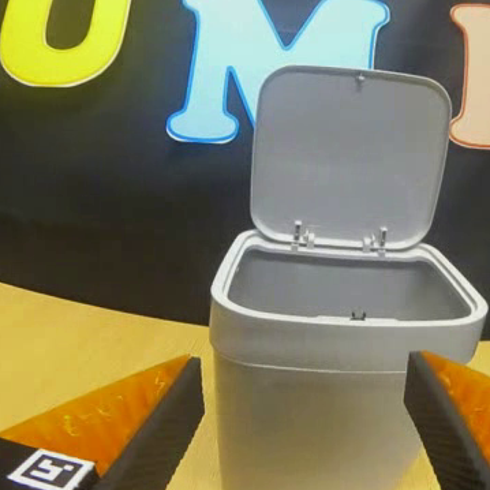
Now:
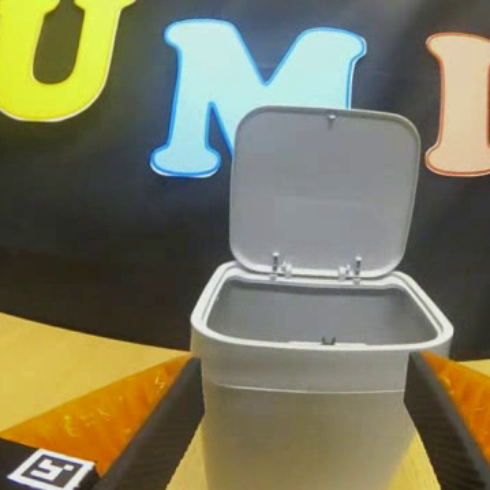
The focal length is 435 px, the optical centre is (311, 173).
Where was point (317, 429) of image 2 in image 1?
[340, 408]
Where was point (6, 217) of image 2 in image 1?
[16, 187]
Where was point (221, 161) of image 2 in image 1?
[240, 127]
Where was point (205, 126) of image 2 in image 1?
[223, 91]
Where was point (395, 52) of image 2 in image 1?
[418, 21]
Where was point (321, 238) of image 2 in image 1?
[345, 206]
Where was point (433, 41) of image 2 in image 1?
[457, 11]
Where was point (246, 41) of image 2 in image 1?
[266, 6]
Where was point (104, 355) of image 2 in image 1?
[114, 331]
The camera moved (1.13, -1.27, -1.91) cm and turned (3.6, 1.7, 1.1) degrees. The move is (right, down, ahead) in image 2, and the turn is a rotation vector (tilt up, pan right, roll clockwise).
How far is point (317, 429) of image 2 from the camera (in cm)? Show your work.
Match in image 1: (340, 408)
Lens distortion: too large to triangulate
Estimated depth ≈ 26.0 cm
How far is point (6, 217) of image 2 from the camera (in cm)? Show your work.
Match in image 1: (16, 187)
Lens distortion: too large to triangulate
Estimated depth ≈ 65.2 cm
